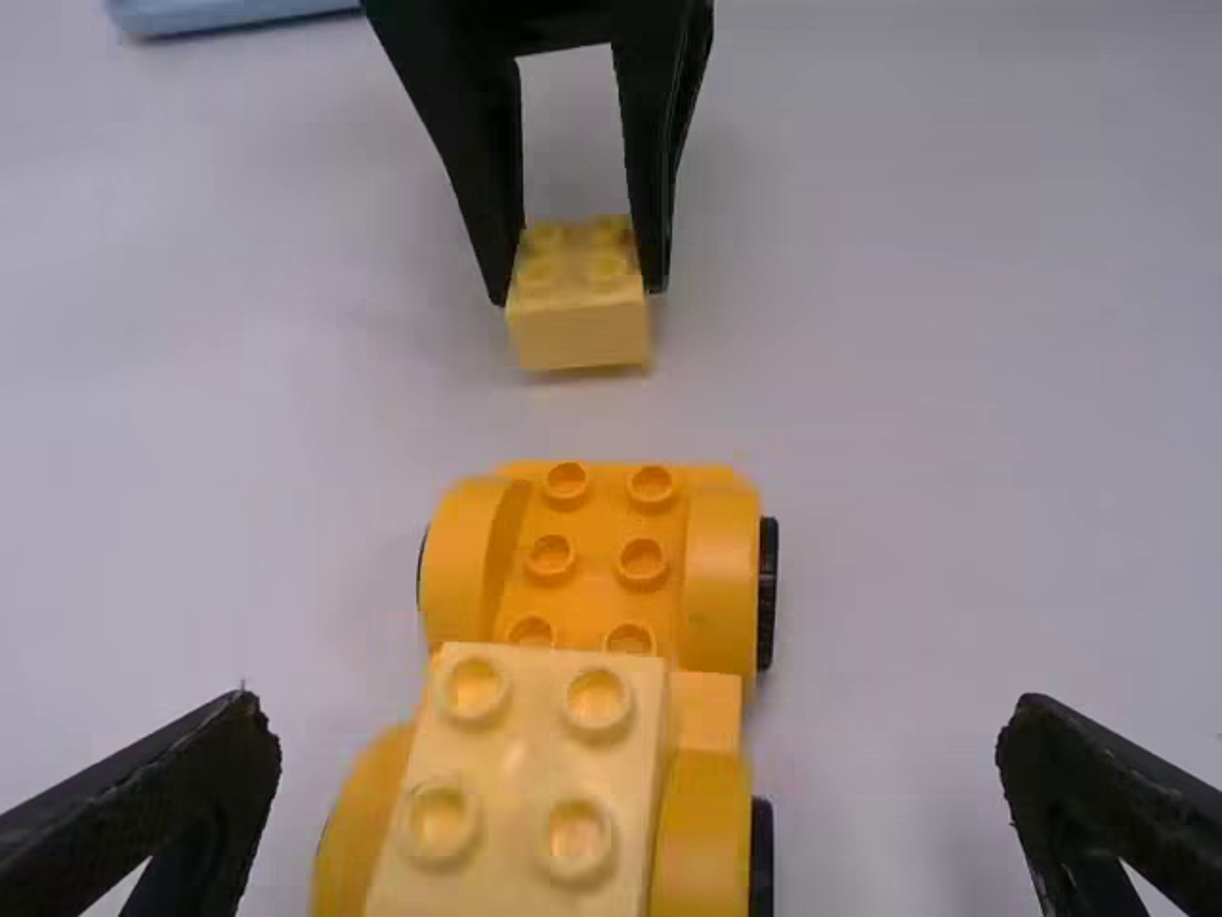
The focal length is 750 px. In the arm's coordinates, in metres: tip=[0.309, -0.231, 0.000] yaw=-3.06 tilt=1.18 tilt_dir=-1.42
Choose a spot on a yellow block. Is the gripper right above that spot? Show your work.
Yellow block: pixel (575, 306)
Where the gripper would land: (631, 736)
Gap right in the picture ~ -0.013 m
Gap up in the picture ~ 0.102 m
Picture right, in the arm's axes = (cos(yaw), sin(yaw)) = (cos(-3.06), sin(-3.06)) = (-0.997, -0.082)
Picture up, in the arm's axes = (-sin(yaw), cos(yaw)) = (0.082, -0.997)
Move = gap right * picture right + gap up * picture up = -0.013 * (-0.997, -0.082) + 0.102 * (0.082, -0.997) = (0.021, -0.101) m
Goal = tip + move = (0.309, -0.231) + (0.021, -0.101) = (0.330, -0.332) m
Length of the move = sqrt(0.021**2 + (-0.101)**2) = 0.103 m
Lined up (within 0.02 m)? 0.103 >= 0.02, so no
